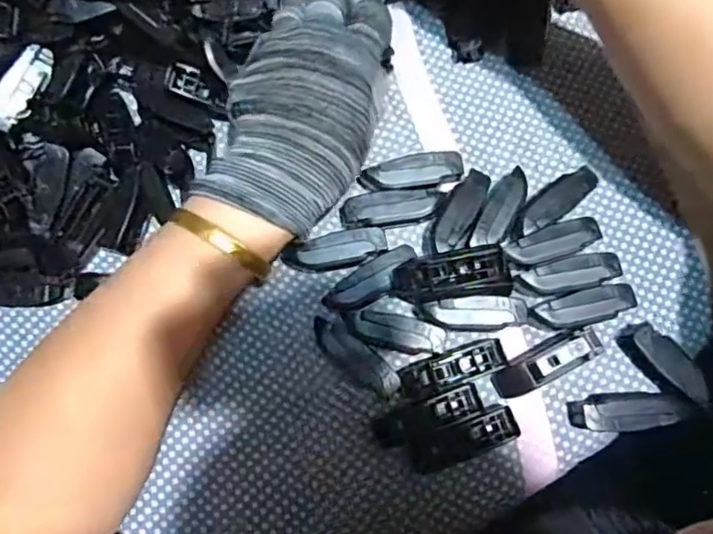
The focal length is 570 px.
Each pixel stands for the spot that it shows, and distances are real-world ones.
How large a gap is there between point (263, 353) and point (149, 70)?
0.175m

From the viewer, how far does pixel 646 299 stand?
311mm

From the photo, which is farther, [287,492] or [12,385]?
[287,492]

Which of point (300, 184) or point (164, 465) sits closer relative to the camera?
point (300, 184)

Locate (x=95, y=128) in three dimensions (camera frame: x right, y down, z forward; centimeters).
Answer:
(-14.1, -7.5, 30.9)

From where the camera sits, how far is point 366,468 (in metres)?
0.294

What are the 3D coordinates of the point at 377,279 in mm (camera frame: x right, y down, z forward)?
(11, 6, 300)

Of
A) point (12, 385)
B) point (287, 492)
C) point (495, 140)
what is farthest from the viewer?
point (495, 140)

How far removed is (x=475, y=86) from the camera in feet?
1.113

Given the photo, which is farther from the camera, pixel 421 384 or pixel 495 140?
pixel 495 140

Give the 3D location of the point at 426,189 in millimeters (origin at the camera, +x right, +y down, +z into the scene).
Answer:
(38, -43, 315)

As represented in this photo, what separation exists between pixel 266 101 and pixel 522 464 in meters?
0.221

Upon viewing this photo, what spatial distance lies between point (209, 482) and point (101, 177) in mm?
172

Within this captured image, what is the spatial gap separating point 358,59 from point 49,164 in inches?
6.73

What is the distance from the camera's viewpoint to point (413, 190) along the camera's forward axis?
0.316 meters

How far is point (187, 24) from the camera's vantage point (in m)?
0.307

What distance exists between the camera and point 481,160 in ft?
1.075

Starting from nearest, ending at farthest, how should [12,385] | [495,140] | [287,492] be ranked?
[12,385] < [287,492] < [495,140]

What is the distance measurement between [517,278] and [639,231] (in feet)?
0.261

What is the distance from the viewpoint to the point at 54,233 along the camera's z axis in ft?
1.003

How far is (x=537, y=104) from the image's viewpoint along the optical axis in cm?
33.6

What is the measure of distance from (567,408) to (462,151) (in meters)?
0.151

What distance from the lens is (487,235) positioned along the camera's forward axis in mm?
303
